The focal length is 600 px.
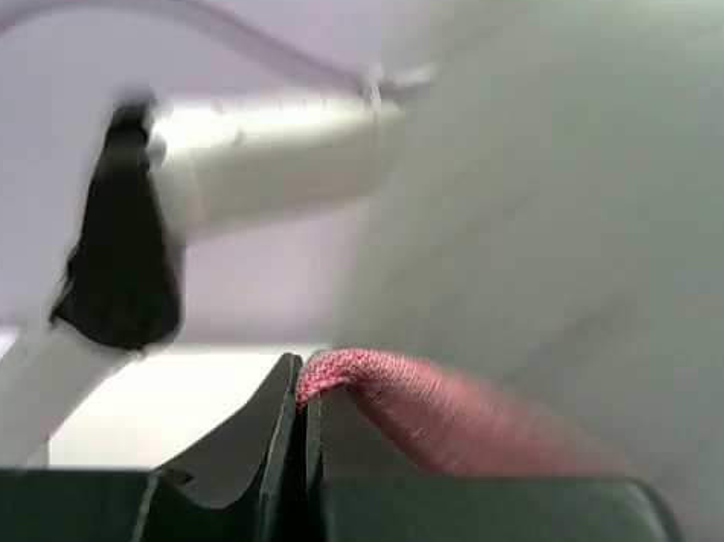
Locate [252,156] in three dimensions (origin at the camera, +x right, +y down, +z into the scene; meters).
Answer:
(-0.057, -0.059, 0.309)

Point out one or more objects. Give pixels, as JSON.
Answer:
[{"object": "pillowcase", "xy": [409, 399]}]

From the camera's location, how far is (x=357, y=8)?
25.25 inches

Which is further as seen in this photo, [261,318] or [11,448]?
[261,318]

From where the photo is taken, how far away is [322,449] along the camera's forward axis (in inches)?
3.35

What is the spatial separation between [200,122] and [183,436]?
0.504 metres

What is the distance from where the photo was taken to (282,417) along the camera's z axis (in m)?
0.098

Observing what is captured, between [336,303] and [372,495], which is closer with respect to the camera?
[372,495]

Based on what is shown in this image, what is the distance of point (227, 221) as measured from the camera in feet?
1.062

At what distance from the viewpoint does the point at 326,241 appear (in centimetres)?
81.5

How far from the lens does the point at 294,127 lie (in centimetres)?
31.3

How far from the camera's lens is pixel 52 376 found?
0.375 meters

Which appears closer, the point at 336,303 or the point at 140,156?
the point at 140,156

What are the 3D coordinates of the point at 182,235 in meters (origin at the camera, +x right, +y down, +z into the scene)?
(-0.096, -0.019, 0.314)

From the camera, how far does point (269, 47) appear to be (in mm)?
629

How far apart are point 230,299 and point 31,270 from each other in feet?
0.817

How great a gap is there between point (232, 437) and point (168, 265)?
245 mm

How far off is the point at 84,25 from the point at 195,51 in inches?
4.15
